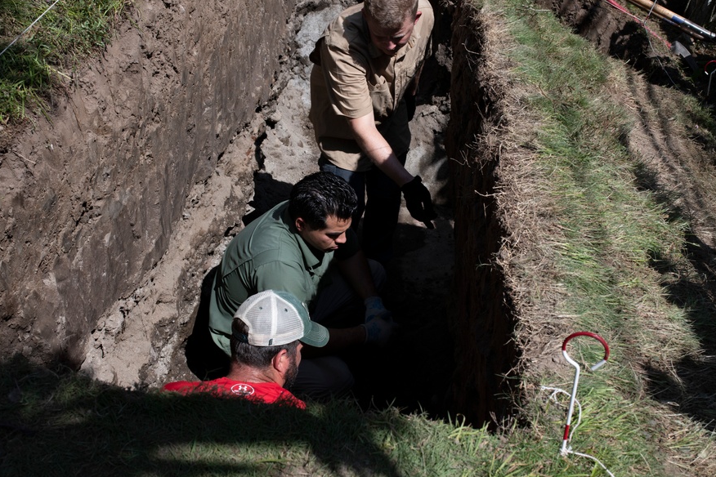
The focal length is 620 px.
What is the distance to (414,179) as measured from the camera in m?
3.55

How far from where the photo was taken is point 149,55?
11.0ft

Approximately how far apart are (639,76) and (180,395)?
436cm

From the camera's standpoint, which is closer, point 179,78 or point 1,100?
point 1,100

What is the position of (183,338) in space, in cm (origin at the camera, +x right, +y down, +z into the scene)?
(-111, 64, 399)

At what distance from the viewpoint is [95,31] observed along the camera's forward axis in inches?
122

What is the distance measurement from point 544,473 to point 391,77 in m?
2.47

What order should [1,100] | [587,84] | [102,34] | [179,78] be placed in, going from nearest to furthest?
[1,100] → [102,34] → [179,78] → [587,84]

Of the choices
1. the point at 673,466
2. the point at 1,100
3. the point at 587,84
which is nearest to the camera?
the point at 673,466

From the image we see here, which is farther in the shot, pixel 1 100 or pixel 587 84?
pixel 587 84

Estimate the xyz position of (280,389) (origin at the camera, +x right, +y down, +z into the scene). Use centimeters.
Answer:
(-34, 65, 272)

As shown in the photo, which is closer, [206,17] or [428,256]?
[206,17]

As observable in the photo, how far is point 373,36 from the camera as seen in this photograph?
3.33 m

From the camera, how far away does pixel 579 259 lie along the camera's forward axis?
2.90m

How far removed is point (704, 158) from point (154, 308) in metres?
3.73

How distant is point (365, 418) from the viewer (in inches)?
89.8

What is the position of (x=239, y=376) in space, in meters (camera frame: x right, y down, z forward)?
(-0.53, 0.62, 2.80)

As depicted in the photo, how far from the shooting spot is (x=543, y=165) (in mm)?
3358

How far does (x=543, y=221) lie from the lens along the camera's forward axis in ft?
9.95

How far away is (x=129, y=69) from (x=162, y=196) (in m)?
0.78

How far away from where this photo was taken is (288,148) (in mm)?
5838

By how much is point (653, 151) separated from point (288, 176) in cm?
300

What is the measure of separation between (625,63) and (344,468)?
4.34 m
